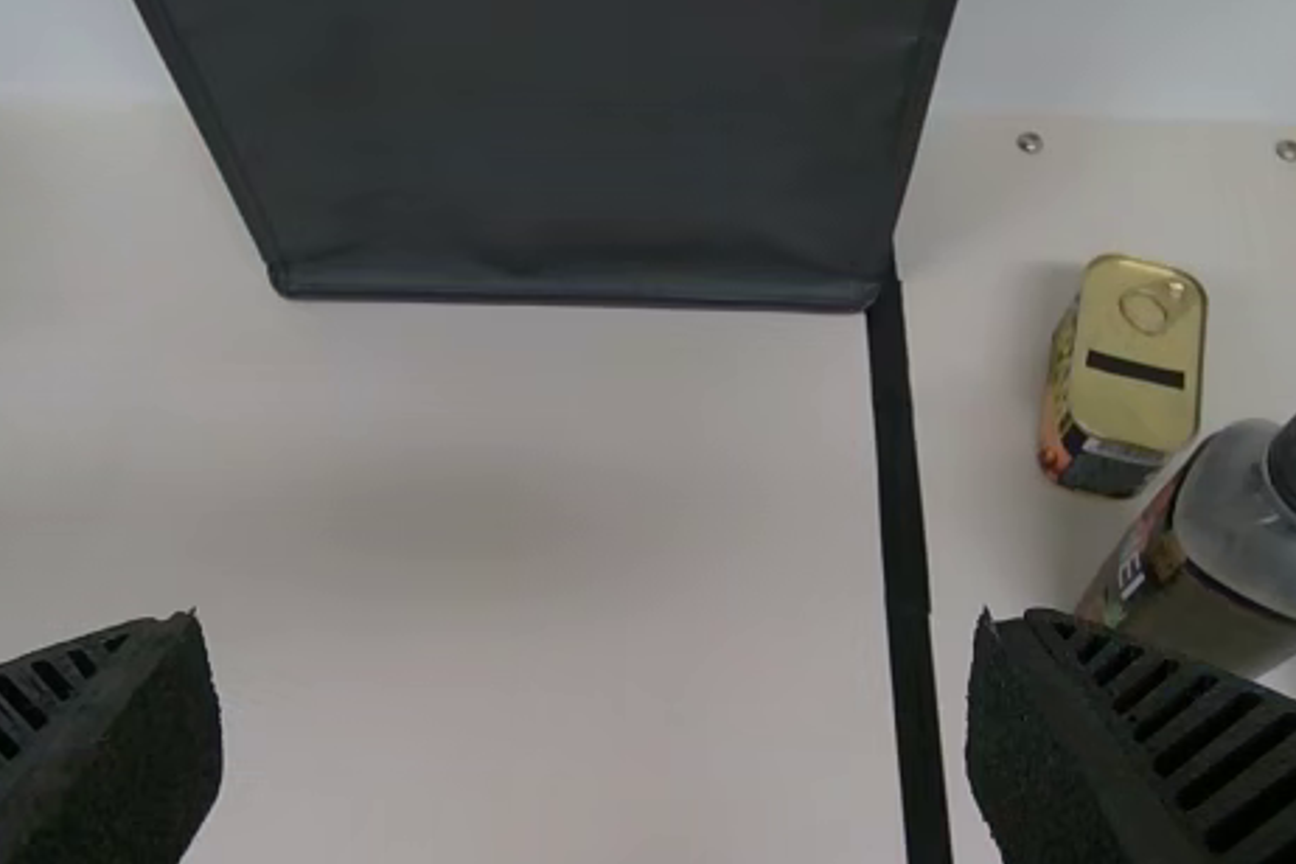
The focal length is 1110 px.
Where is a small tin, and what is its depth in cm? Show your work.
Position in the image: (1129, 349)
Endpoints: (1112, 496), (1138, 259)
Apparent size = √((1138 − 1112)² + (496 − 259)²) = 238 px
Real size ≈ 10.7 cm
Depth = focal length × real size ÷ apparent size = 1110 × 10.7 ÷ 238 = 49.9 cm
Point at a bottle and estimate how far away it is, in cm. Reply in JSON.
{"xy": [1252, 554], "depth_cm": 34.2}
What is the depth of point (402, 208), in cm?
48.5
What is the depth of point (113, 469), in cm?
49.5
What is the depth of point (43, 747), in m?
0.09
